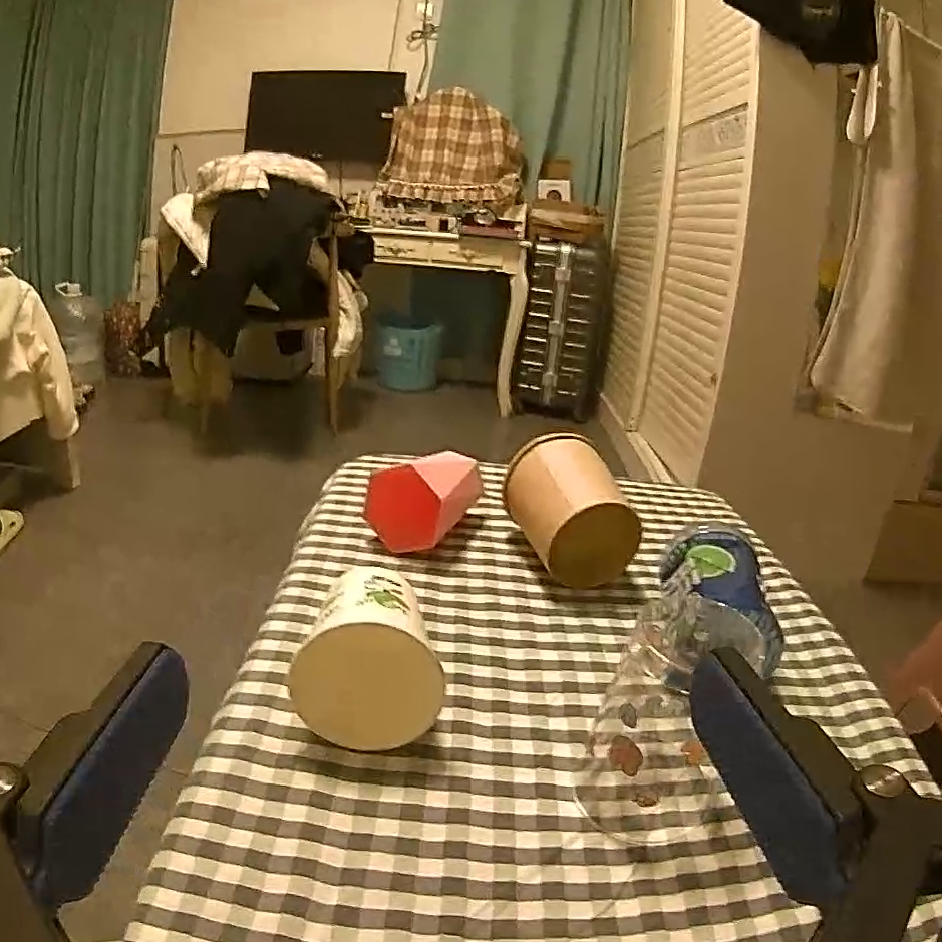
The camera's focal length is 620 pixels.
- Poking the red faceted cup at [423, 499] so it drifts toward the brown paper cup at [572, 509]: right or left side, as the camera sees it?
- left
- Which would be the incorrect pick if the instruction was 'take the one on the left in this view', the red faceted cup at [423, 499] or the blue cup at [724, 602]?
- the blue cup
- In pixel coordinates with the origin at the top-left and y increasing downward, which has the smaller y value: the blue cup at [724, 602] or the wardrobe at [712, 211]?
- the wardrobe
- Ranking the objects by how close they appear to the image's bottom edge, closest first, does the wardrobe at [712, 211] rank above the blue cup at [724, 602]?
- no
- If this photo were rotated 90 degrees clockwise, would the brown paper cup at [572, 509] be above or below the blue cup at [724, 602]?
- above
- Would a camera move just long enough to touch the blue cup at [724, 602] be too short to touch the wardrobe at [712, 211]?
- yes
